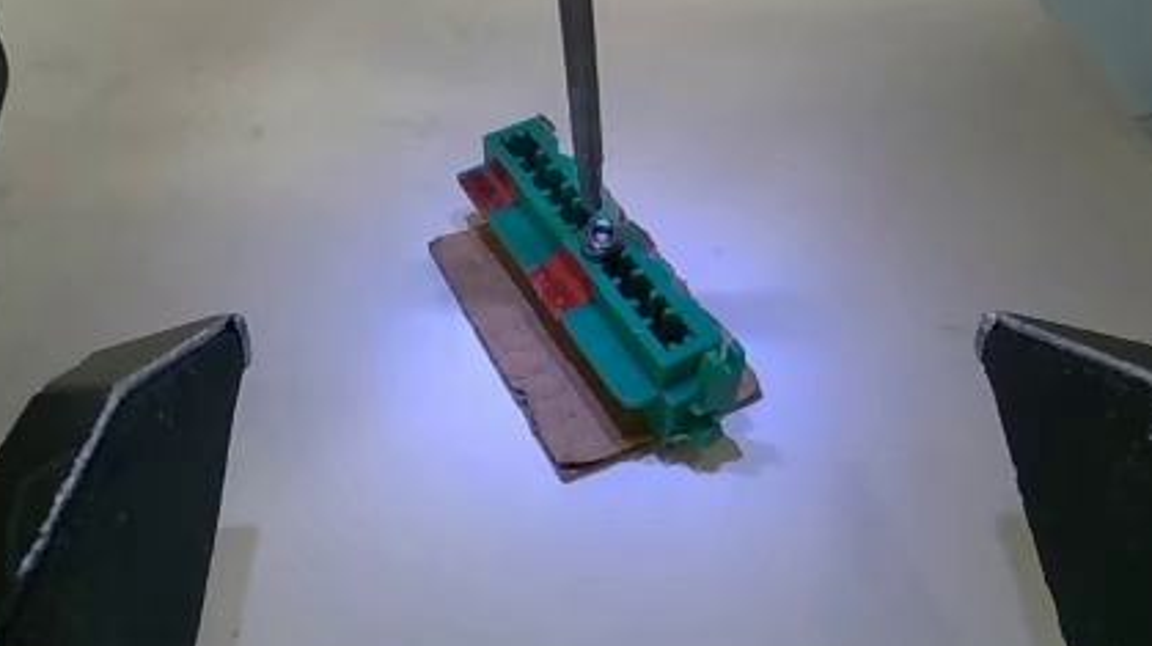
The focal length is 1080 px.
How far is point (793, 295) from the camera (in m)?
0.144
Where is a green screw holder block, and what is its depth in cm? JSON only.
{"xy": [658, 353], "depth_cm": 12.0}
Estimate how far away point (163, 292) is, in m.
0.146
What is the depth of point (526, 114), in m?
0.169
